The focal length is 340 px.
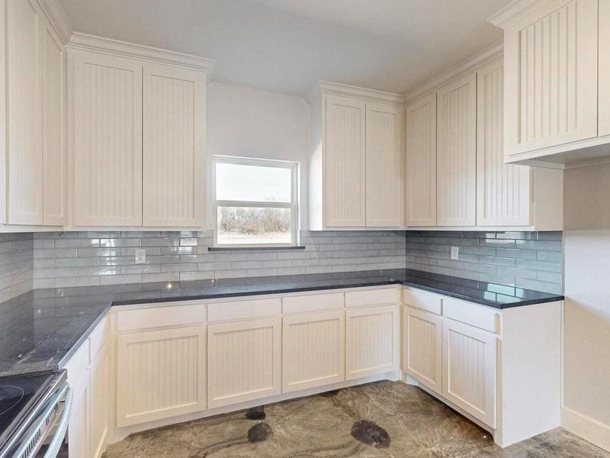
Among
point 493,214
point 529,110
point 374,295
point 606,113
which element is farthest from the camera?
point 374,295

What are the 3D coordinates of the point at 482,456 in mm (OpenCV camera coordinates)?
(1060, 1355, 1978)

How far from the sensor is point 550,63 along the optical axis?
5.82 ft

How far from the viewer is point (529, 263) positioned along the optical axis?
244 centimetres

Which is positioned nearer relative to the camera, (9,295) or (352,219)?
(9,295)

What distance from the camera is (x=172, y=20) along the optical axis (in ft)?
6.96

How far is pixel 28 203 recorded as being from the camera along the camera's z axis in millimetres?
1735

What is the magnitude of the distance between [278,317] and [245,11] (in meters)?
2.01

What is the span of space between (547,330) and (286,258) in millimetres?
2095

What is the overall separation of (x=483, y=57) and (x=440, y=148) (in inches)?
28.3

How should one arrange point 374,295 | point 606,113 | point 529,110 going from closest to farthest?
point 606,113
point 529,110
point 374,295

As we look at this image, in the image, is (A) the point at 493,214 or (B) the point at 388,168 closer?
(A) the point at 493,214

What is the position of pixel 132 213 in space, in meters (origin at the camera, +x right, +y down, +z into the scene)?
(-1.22, -0.11, 2.45)

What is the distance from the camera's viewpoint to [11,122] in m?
1.53

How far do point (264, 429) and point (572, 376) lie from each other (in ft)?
6.88

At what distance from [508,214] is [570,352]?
101 centimetres

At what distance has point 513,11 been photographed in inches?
74.7

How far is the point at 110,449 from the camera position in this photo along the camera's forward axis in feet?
7.05

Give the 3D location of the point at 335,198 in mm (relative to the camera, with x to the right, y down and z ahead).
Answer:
(272, -274, 3009)

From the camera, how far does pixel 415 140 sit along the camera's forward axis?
3.10m

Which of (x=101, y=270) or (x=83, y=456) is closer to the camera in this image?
(x=83, y=456)

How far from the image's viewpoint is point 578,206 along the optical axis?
216 cm

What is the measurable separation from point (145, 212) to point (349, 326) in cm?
179
